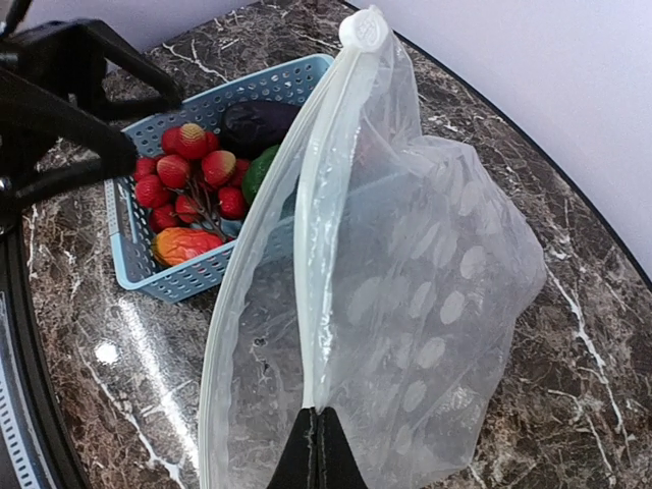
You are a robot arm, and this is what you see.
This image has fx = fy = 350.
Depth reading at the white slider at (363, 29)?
0.10 m
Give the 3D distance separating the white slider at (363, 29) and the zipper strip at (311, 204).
0.07 m
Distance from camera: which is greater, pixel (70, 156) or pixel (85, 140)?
Pixel (70, 156)
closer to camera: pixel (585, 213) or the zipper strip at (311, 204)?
The zipper strip at (311, 204)
